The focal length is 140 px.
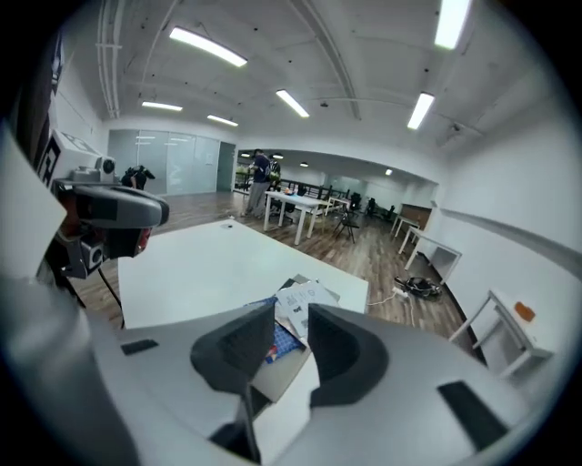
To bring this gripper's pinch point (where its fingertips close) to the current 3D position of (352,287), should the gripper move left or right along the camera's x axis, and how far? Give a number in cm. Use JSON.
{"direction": "right", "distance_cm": 20.5}

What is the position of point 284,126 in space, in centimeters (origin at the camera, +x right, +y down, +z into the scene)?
(-28.2, -398.3, 421.6)

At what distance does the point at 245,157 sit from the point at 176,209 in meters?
3.787

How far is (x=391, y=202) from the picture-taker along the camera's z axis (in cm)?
525.7

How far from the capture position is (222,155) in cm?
505.4

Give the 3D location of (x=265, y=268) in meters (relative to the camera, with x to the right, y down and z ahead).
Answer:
(-0.084, 0.102, 0.435)

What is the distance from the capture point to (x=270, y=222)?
10.419 feet

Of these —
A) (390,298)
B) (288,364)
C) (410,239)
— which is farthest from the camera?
(410,239)

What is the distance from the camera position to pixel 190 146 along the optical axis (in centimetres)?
389.9

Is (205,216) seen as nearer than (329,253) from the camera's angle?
No

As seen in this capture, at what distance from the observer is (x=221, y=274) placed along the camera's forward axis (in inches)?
14.24

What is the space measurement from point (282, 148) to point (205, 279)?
5.433m

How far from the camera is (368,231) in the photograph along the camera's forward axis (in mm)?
4106

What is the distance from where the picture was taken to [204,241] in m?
0.495

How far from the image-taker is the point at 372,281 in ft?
5.548

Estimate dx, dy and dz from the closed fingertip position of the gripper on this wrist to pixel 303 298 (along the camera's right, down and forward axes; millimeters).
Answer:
(27, 56, 121)

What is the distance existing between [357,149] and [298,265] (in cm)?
437.1

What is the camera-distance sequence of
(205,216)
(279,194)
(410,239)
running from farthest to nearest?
(410,239) → (205,216) → (279,194)

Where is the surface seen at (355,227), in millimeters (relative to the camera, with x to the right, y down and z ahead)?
(1361, -207, 2810)

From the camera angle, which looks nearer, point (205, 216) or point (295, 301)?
point (295, 301)

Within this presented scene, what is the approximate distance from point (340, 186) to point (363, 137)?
2.256 m

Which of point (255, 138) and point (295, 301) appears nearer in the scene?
point (295, 301)

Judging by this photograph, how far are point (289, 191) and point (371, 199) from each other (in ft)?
16.251

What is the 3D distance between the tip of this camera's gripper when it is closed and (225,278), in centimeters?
30.8

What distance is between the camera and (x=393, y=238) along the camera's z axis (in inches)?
154.51

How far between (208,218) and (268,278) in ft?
9.993

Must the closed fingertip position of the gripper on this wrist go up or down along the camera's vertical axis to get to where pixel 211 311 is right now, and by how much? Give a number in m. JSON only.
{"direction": "down", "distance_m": 0.109}
